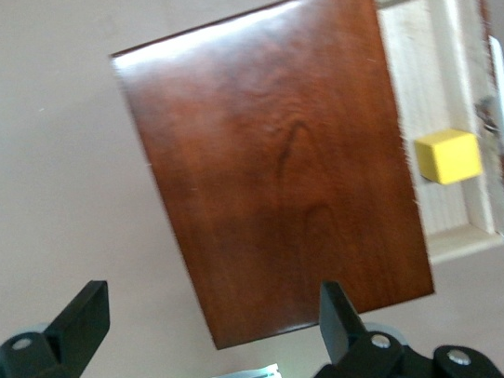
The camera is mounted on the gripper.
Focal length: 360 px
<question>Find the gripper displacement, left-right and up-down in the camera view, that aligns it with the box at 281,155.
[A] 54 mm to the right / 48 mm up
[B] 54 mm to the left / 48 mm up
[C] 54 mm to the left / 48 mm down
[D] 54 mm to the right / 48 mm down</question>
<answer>A</answer>
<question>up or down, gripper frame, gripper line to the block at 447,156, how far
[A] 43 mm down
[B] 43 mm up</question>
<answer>B</answer>
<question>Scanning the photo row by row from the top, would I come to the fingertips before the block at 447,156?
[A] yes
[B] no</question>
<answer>B</answer>
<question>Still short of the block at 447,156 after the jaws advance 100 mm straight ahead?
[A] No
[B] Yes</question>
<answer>B</answer>
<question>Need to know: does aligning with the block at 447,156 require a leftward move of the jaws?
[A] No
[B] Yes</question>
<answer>A</answer>
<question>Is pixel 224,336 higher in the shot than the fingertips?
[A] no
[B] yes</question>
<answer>A</answer>
